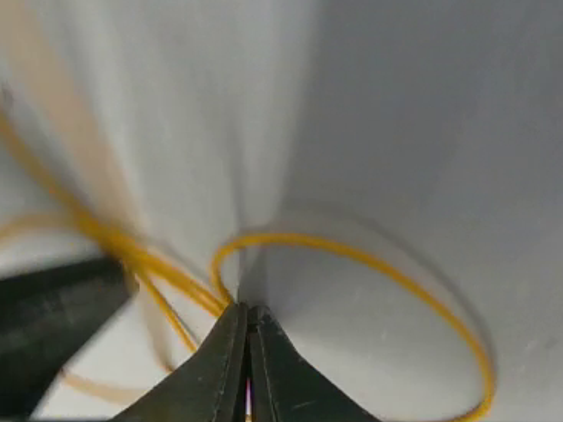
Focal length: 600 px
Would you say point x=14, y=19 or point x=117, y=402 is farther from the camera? Point x=117, y=402
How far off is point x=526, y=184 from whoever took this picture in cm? About 9.9 cm
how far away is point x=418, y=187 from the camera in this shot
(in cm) About 10.8 cm
